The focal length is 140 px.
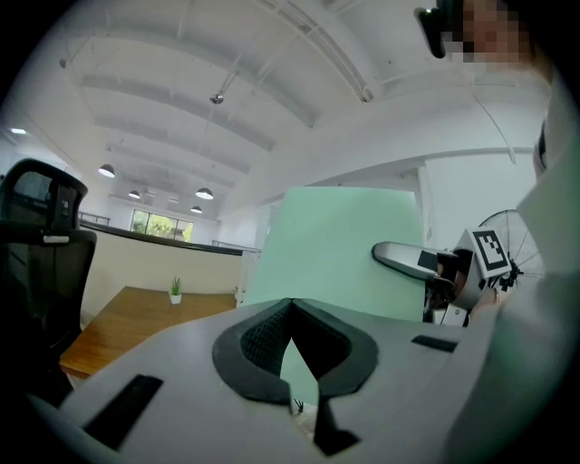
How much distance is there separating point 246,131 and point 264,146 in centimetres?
58.4

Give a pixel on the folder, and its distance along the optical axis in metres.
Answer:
[345, 245], 0.182 metres

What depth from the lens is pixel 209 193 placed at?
11.319ft

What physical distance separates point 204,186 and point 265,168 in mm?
3167

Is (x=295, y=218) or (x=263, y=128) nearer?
(x=295, y=218)

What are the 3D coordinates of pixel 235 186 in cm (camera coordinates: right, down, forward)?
(-215.7, -173.9, 495.3)

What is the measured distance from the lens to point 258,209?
147.65 inches

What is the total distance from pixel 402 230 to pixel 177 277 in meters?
0.951

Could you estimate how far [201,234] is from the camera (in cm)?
560.9

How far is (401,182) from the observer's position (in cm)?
257.0

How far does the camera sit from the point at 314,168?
209.7cm

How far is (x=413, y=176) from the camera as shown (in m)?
2.369

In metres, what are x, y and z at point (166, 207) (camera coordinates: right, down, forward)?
(-5.256, -1.010, 4.560)

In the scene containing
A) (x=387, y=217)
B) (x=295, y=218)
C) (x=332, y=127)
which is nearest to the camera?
(x=387, y=217)

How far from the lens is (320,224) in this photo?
210 millimetres

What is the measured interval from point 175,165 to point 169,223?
8.215 ft

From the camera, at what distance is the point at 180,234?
5015mm

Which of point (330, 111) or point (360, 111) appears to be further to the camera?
point (330, 111)
